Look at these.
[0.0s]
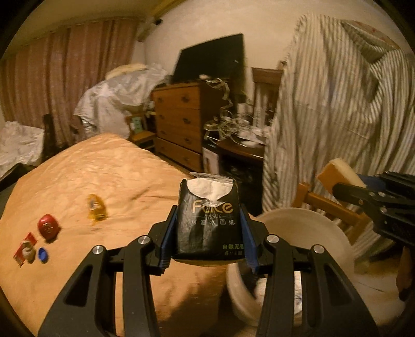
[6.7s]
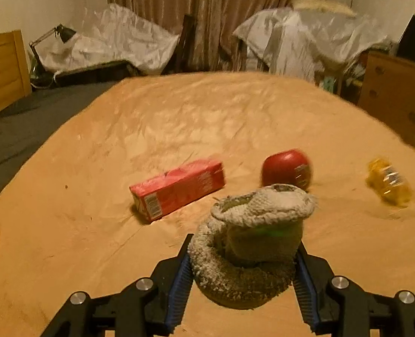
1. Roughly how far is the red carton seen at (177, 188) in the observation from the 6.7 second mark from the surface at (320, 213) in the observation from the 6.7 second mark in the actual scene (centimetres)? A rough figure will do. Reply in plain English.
I'd say 20 cm.
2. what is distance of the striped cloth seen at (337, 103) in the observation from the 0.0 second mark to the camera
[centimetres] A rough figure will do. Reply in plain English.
That's 48 cm.
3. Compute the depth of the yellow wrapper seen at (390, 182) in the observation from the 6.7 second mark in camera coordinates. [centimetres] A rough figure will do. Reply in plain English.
Approximately 29 cm.
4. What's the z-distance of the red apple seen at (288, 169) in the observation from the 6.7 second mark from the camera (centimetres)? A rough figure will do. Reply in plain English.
That's 29 cm.
